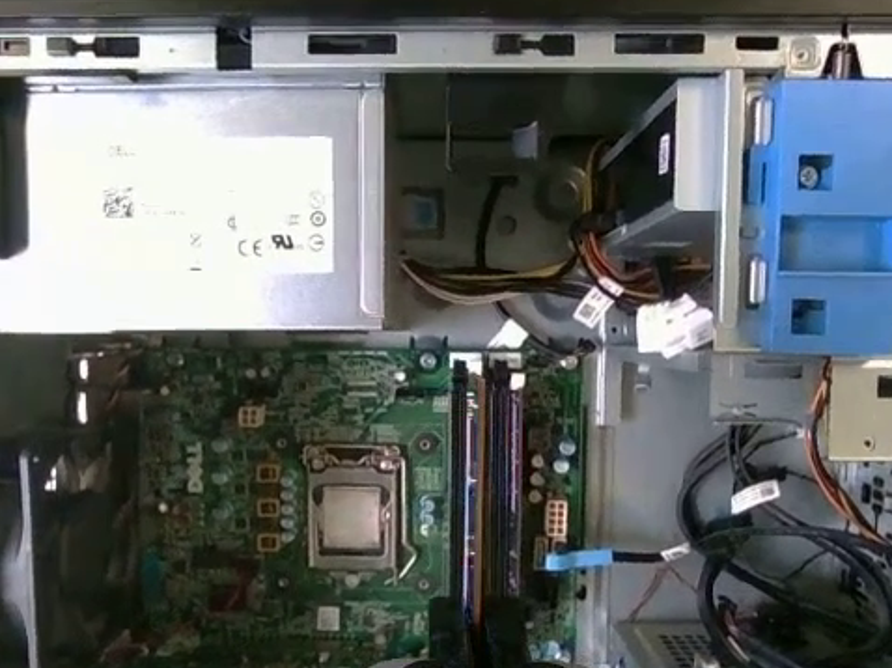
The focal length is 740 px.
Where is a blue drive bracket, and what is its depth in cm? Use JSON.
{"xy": [827, 180], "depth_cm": 22.1}
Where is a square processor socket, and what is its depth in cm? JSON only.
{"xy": [353, 482], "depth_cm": 38.2}
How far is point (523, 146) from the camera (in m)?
0.235
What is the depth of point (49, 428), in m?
0.292
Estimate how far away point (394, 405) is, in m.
0.383
